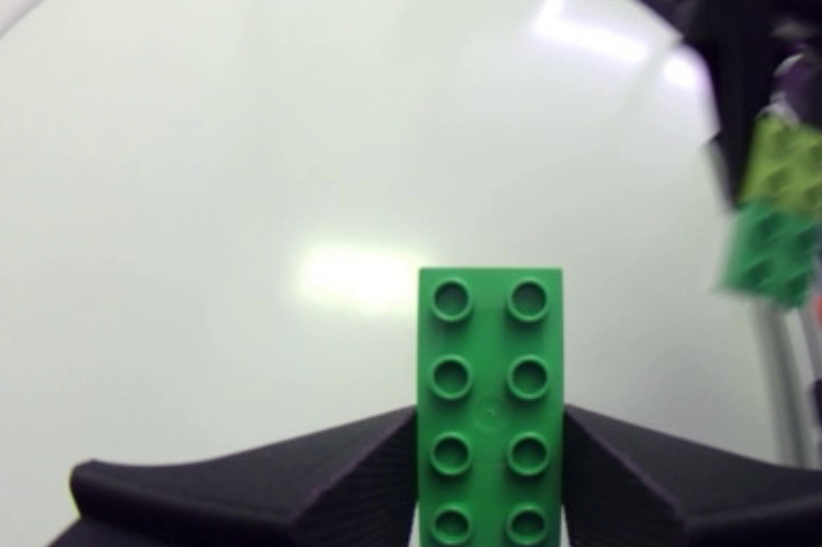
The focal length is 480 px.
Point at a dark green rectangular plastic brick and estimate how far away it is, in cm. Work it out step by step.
Pixel: (490, 410)
Edges: (416, 409), (562, 409)
Apparent size = 562 - 416 = 146 px
Real size ~ 3.1 cm
Distance = focal length * real size / apparent size = 480 * 3.1 / 146 = 10.2 cm
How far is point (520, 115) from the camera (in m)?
0.390
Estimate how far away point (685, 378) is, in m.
0.298
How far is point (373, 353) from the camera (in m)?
0.252
